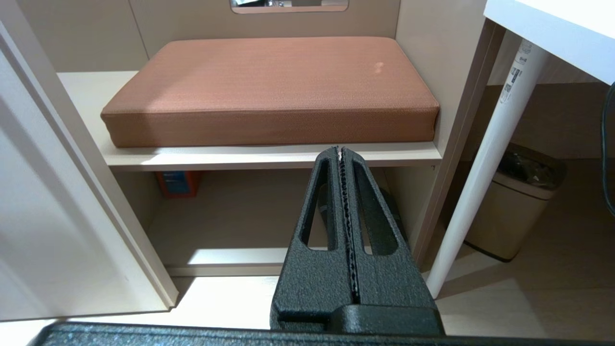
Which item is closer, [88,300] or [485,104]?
[485,104]

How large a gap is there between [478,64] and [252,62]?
0.52 metres

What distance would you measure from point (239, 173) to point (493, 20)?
0.90m

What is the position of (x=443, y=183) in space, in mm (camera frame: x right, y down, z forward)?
(290, 17, 660)

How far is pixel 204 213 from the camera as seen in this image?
99.9 cm

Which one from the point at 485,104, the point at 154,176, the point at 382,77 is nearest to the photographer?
the point at 485,104

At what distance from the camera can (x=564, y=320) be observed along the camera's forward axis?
0.79 m

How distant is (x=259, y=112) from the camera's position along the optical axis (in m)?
0.61

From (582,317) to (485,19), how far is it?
0.82 m

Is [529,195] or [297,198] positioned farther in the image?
[297,198]

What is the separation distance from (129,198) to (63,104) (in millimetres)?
445

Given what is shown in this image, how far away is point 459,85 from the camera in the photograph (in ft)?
1.76

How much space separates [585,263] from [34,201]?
1.39 metres

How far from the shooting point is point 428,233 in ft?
2.53

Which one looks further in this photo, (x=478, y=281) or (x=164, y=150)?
(x=478, y=281)

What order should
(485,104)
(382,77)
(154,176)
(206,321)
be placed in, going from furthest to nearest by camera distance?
1. (154,176)
2. (206,321)
3. (382,77)
4. (485,104)

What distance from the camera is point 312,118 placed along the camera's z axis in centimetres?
61.9

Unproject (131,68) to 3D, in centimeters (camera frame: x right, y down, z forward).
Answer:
(-58.5, -35.5, 100.2)

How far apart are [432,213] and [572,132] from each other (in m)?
0.96

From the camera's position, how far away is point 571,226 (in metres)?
1.01

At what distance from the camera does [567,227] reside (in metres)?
1.01

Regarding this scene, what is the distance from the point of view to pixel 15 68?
404 millimetres

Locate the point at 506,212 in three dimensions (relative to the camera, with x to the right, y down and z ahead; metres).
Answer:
(0.533, 0.099, 0.820)
